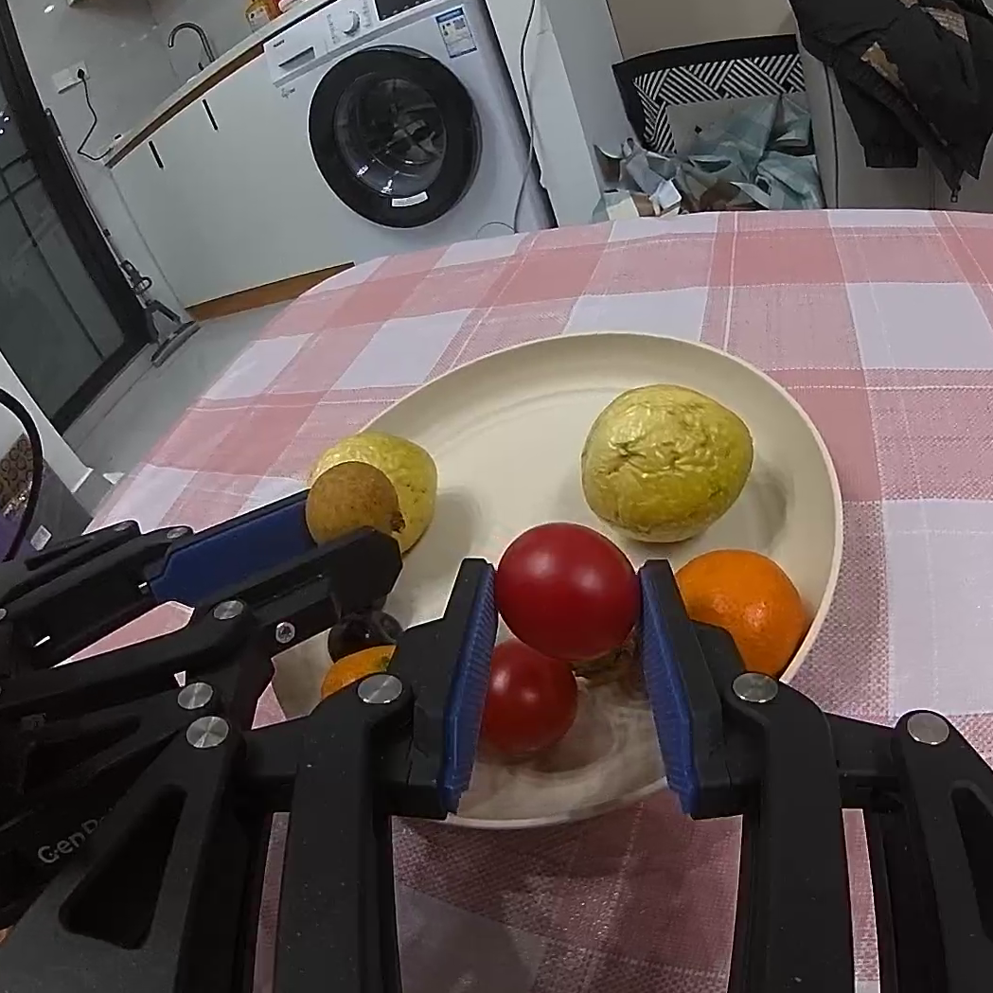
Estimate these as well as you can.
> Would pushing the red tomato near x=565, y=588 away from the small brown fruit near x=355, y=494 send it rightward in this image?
Yes
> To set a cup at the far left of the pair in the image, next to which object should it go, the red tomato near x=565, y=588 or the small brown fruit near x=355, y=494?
The small brown fruit
